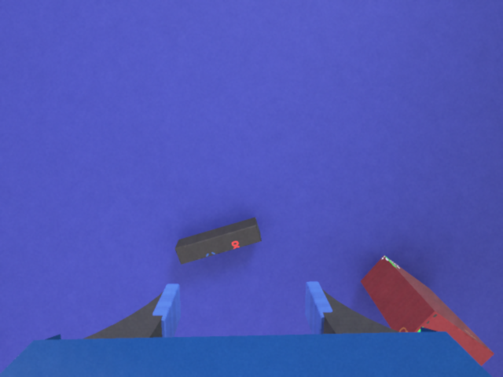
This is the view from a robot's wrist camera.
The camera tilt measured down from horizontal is 75°.
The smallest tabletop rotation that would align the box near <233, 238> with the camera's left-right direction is 17°.
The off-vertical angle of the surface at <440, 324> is 90°.
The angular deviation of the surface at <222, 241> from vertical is 90°.
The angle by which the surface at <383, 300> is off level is 90°.
